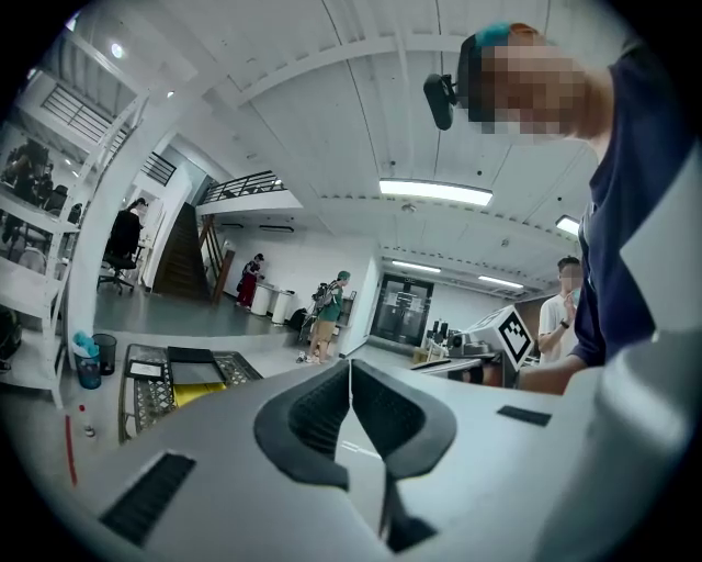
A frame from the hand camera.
[request] Looking at this photo, what's the depth of the surface at (280, 345) (centimetres)?
[reply] 288 centimeters
[request] Estimate how far from the lens the surface at (394, 177) is. Answer in centimetres.
[reply] 198 centimeters
[request] Am I right that the surface at (463, 267) is closer to the camera than the surface at (286, 201), or not?
[reply] Nope
[request] Tell me how far it is between the surface at (273, 363) and the surface at (394, 177). Answer in centimetres.
[reply] 313 centimeters
[request] How far would I have to move to get from the surface at (335, 272) to the surface at (463, 267) in a straight line (centimetres)?
[reply] 332 centimeters
[request] How distant is the surface at (280, 345) from the surface at (286, 201) (centimetres)?
[reply] 286 centimeters
[request] depth of the surface at (279, 314)
Answer in centimetres.
[reply] 354 centimeters
[request] depth from camera for the surface at (273, 363)
Answer in centimetres.
[reply] 216 centimeters
